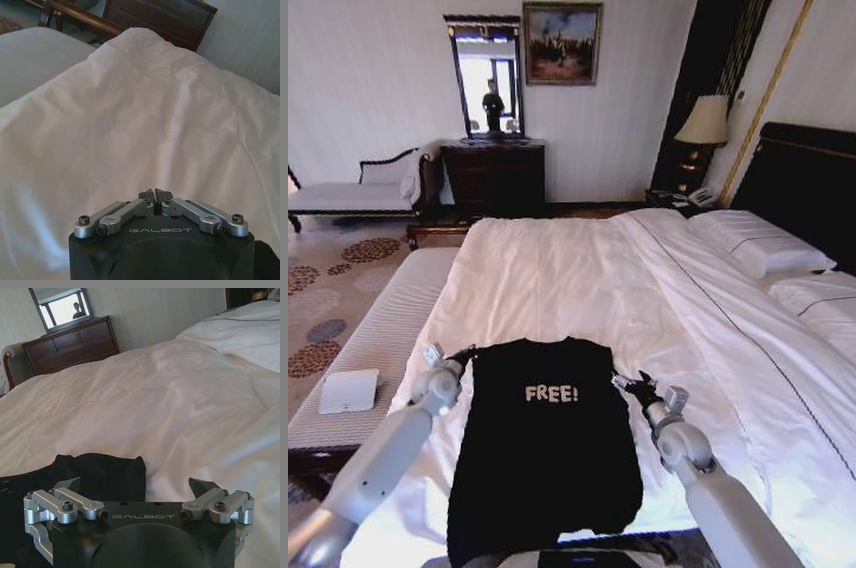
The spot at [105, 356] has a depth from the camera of 2.90 m.
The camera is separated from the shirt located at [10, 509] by 0.35 m.
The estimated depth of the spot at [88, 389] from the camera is 0.88 m.
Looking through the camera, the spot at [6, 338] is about 3.15 m away.
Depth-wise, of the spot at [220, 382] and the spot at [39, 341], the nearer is the spot at [220, 382].
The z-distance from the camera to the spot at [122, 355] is 1.37 m.
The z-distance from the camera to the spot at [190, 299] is 3.13 m.
